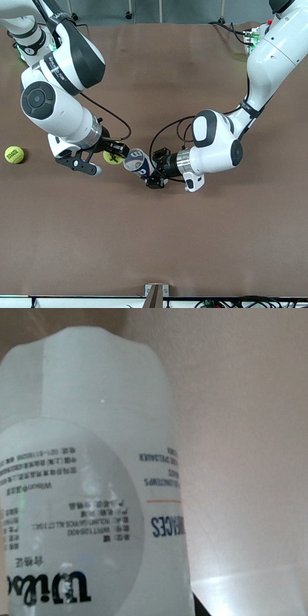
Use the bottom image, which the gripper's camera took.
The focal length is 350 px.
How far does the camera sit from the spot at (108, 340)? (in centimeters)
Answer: 12.2
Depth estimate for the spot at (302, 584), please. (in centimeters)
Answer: 63.9
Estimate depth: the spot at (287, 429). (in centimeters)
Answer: 26.0
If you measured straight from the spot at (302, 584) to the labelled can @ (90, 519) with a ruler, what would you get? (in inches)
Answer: 25.4
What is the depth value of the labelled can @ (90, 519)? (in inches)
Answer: 4.1
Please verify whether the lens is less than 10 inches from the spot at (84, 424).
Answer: Yes
